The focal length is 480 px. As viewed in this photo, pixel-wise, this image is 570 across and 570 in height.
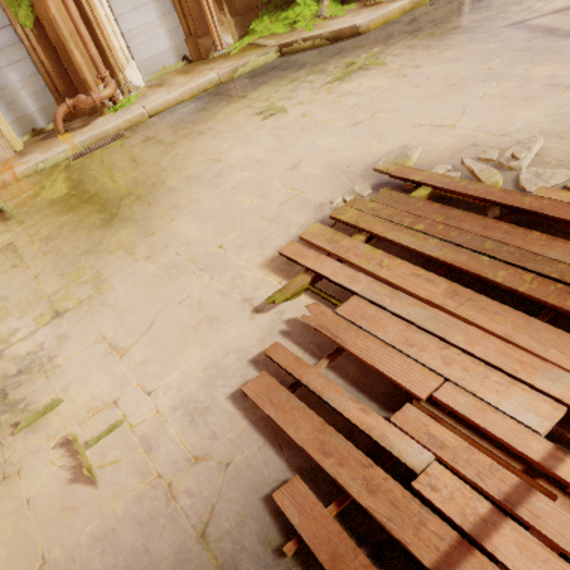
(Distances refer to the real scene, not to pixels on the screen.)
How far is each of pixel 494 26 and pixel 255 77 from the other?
388cm

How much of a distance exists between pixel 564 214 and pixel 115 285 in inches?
154

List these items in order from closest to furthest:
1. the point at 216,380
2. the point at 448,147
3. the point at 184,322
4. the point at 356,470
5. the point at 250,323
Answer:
the point at 356,470
the point at 216,380
the point at 250,323
the point at 184,322
the point at 448,147

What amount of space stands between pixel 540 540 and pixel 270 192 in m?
4.18

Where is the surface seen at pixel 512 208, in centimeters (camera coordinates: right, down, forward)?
(173, -56, 382)

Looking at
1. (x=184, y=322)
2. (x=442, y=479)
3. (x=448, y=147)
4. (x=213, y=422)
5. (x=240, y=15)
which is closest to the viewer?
(x=442, y=479)

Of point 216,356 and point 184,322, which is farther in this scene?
point 184,322

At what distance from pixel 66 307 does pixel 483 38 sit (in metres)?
6.54

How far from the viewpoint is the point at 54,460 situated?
3.17m

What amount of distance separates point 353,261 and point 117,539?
99.7 inches

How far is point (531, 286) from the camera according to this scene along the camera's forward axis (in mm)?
3094

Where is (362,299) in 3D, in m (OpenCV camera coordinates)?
(0.54, 0.12, 3.42)

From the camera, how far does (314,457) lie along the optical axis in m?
2.56

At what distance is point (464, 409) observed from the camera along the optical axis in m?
2.53

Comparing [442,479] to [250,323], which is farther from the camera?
[250,323]

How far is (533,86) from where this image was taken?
554cm

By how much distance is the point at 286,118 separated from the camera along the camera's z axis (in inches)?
274

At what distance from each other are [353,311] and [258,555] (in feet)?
5.56

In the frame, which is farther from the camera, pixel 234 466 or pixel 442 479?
pixel 234 466

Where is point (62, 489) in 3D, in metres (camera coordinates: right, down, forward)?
(-1.46, 1.35, 2.95)

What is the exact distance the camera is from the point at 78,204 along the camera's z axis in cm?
677

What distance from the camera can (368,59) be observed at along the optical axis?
25.9 feet

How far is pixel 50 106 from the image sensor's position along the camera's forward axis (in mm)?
9830
